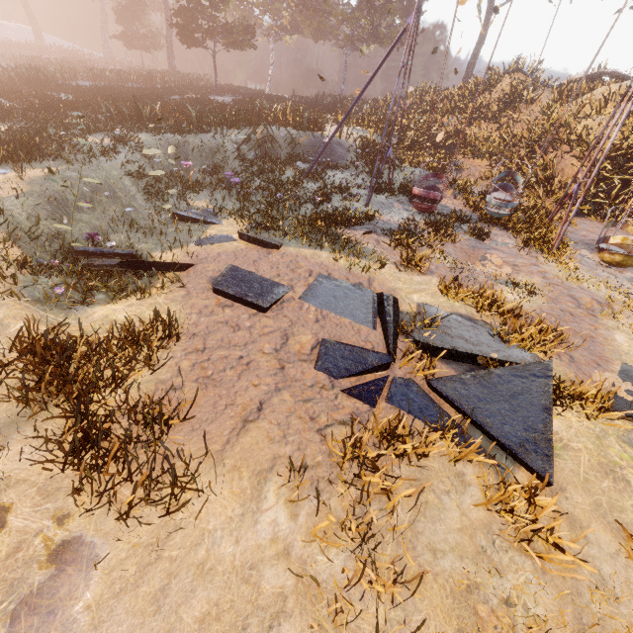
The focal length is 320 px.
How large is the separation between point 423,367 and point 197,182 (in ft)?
35.0

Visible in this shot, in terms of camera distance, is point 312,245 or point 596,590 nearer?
point 596,590

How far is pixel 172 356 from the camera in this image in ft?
15.2

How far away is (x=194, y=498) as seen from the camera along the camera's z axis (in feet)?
10.4

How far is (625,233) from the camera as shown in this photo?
1178 centimetres

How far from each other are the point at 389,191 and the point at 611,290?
27.1 feet

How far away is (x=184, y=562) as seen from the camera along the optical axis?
2.73 m

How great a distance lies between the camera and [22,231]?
635 centimetres

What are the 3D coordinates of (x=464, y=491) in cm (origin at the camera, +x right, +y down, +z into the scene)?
(173, 204, 371)

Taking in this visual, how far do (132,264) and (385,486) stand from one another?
5.99 meters

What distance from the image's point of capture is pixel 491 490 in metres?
3.77

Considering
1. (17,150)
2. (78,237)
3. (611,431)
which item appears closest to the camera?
(611,431)

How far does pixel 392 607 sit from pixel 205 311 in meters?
4.98

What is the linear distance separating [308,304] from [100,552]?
465 centimetres

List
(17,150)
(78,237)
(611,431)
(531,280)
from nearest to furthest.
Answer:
(611,431) → (78,237) → (531,280) → (17,150)

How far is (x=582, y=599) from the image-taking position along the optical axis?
2.95 metres

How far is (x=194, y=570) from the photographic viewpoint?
8.84ft

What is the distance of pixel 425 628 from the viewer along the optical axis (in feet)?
8.33

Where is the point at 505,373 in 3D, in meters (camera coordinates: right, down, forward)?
(2.84, 0.85, 4.75)

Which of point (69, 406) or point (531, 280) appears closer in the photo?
point (69, 406)

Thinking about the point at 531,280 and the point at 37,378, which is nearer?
the point at 37,378

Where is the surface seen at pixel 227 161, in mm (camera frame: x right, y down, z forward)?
(-3739, -6537, 13367)

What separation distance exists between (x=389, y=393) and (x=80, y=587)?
385 cm
